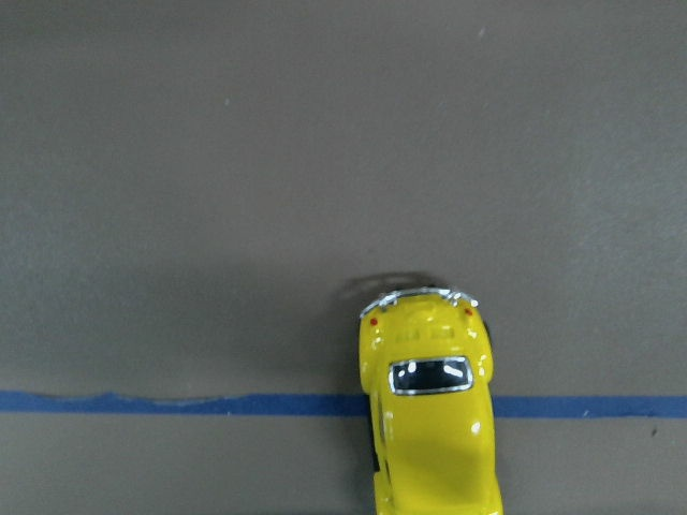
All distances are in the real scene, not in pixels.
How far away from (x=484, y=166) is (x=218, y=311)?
0.114 meters

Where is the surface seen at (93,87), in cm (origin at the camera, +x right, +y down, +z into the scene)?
(-8.8, -5.9, 17.4)

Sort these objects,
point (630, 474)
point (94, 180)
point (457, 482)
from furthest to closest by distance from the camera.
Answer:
1. point (630, 474)
2. point (94, 180)
3. point (457, 482)

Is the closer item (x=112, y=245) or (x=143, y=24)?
(x=143, y=24)

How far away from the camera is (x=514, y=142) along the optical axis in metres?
0.170

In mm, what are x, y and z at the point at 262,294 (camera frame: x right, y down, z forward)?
(-31, 15, 192)

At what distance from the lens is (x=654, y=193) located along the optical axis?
6.84 inches

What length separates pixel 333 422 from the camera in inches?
8.07

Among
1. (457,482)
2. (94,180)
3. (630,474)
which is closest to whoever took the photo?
(457,482)

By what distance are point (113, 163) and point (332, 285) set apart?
0.093 m

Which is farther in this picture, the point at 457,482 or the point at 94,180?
the point at 94,180

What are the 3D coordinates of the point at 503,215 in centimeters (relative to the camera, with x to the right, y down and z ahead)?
(5.7, -1.5, 17.7)

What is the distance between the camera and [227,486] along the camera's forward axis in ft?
0.712

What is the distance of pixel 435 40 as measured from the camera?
0.532ft

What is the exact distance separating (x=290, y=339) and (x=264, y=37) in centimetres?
11.1

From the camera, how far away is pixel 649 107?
166mm

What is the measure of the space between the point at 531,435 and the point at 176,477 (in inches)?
6.03

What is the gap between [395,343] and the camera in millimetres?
163

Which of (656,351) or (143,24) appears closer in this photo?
(143,24)

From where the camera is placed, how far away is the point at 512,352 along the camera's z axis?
0.630 feet

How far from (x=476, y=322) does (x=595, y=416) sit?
0.077 m

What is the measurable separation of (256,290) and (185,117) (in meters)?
0.068

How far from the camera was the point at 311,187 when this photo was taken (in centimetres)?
17.8
